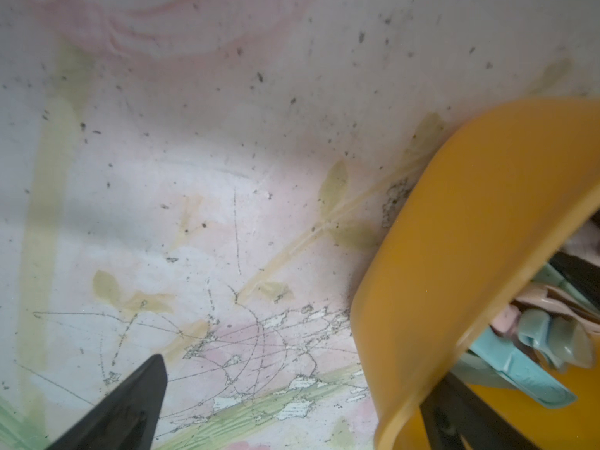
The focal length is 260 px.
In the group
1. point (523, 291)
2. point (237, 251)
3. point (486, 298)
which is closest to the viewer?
point (486, 298)

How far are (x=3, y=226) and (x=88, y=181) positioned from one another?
0.129 ft

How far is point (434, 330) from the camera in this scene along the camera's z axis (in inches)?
3.14

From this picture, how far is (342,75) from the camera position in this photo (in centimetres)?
9.7

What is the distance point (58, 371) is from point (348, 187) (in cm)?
17.9

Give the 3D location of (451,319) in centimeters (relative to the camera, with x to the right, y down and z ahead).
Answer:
(4.3, 2.5, 7.6)

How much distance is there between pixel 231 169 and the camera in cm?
10.6

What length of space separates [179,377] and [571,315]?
0.765 ft

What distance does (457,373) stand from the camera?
0.158 metres

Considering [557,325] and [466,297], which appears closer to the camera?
[466,297]

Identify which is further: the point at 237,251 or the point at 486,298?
the point at 237,251

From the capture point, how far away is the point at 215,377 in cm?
16.3

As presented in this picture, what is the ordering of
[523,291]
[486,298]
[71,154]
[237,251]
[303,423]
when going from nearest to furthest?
[486,298]
[71,154]
[237,251]
[523,291]
[303,423]

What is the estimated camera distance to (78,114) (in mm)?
87

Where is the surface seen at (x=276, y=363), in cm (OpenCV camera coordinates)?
(-1.5, 8.3, 16.7)

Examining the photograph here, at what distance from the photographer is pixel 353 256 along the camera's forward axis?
13.8 cm

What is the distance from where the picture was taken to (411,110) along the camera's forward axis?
0.108 m

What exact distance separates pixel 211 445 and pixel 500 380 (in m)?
0.207

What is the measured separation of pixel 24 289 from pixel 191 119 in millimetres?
106

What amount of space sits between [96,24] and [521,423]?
29.1 cm

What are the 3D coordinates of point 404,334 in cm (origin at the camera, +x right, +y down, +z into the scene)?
(3.6, 3.5, 9.1)

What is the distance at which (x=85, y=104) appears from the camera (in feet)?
0.282
